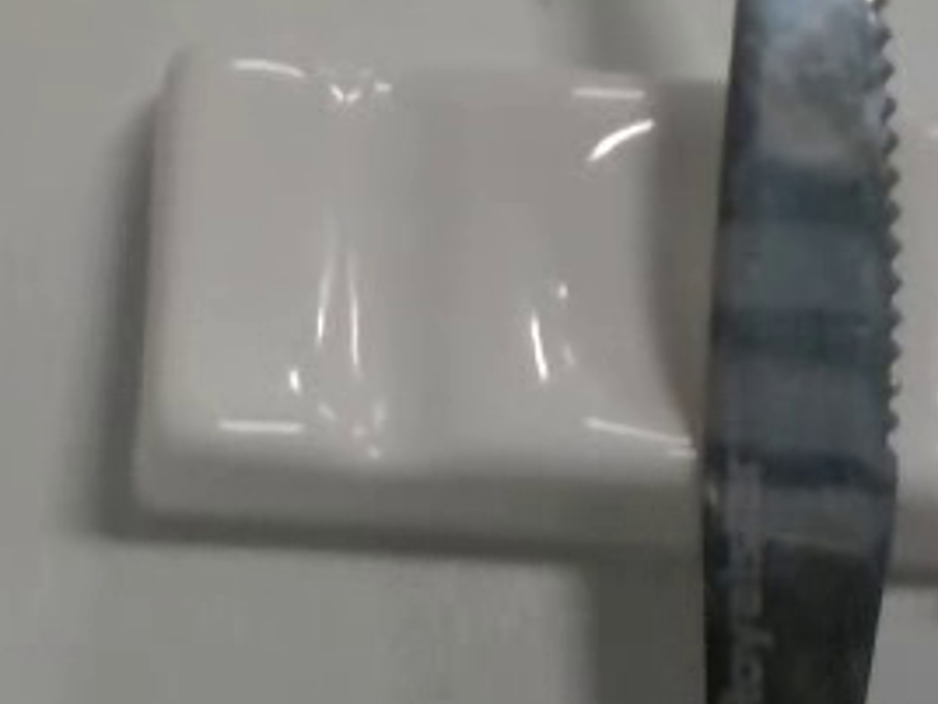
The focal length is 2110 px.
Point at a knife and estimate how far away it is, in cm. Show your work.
Location: (796, 576)
Edge pixels: (705, 563), (887, 563)
Span in the image = 887 - 705 = 182 px
Physical span ≈ 1.6 cm
Distance from the camera = focal length · physical span / span in the image = 2110 · 1.6 / 182 = 18.5 cm
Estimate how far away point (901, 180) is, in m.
0.193
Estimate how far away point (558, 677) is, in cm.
19.7
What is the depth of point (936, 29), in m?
0.208
